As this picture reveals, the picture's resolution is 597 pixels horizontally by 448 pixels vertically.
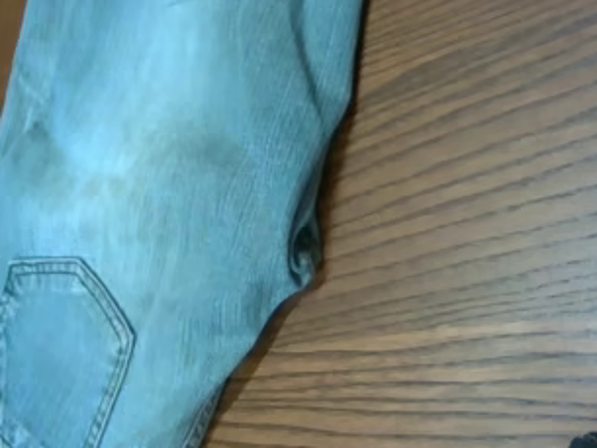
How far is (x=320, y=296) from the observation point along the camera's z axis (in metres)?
0.305

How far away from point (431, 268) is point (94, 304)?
189 millimetres

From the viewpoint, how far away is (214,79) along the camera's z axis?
1.107 feet

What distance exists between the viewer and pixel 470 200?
275mm

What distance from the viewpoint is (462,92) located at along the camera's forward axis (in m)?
0.284

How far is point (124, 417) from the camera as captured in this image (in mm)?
330

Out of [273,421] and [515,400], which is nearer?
[515,400]

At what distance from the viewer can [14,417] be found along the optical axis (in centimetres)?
36.6

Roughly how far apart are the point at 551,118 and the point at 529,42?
0.115ft

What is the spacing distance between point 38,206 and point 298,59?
0.193 metres

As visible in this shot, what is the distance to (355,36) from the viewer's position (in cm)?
31.3

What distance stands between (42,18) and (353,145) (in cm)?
26.6

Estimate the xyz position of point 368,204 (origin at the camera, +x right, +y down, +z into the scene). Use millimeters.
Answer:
(33, -9, 300)

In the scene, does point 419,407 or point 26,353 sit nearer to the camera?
point 419,407

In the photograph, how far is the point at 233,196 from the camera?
1.027ft

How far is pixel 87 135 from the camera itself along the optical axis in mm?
387

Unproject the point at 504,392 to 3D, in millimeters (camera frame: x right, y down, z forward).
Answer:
(81, 67, 256)

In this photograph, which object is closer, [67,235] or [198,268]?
[198,268]

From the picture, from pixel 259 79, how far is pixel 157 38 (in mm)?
87

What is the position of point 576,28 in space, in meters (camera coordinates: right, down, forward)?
(0.112, -0.079, 0.263)

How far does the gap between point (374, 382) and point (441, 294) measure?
0.162 feet

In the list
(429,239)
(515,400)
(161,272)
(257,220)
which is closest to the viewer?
(515,400)

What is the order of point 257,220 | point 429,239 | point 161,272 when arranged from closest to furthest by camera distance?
point 429,239, point 257,220, point 161,272
